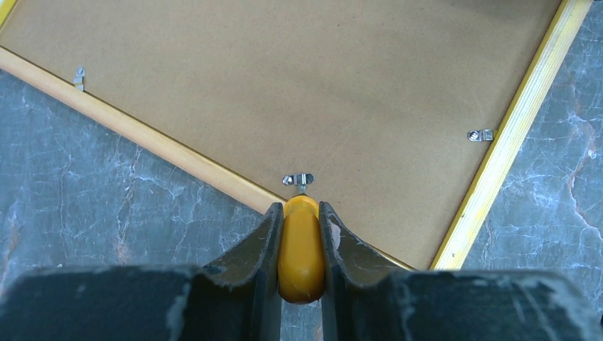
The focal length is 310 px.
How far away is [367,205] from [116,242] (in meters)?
0.202

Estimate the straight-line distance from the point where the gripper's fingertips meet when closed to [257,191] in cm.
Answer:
7.7

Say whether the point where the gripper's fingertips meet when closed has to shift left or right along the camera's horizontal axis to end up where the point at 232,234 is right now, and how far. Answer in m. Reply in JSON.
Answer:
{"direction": "left", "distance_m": 0.056}

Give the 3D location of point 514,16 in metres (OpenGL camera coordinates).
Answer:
(0.152, 0.113, -0.223)

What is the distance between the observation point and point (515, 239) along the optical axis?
0.216m

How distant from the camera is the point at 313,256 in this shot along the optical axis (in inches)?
3.31

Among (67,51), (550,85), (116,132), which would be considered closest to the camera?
(550,85)

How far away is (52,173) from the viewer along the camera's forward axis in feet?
0.854

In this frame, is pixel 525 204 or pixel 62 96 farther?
pixel 62 96

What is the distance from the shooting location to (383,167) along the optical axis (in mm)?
221

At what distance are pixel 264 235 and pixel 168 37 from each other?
0.738 ft

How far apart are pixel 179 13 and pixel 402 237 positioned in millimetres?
251

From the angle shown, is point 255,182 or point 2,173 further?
point 2,173

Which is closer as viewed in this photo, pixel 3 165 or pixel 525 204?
pixel 525 204

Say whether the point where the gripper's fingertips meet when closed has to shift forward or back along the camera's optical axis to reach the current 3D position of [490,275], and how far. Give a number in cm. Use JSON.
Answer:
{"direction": "back", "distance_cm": 11.6}

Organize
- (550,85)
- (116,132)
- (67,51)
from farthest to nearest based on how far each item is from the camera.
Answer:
(67,51), (116,132), (550,85)

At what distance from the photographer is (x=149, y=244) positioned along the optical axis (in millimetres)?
244

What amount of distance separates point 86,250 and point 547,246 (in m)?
0.351

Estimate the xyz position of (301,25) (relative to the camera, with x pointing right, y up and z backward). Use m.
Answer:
(-0.004, 0.115, -0.240)

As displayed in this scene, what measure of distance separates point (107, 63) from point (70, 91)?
37mm

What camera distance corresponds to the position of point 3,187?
264 mm

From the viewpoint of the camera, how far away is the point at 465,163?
8.48 inches

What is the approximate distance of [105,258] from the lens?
0.247 metres

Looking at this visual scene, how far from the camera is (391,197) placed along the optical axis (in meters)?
0.218

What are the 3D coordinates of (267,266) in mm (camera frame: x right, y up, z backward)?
(-10, -25, -79)

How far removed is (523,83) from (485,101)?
2.7 cm

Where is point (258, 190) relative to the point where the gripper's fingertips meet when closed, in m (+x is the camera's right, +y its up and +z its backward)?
(-0.032, 0.005, -0.070)
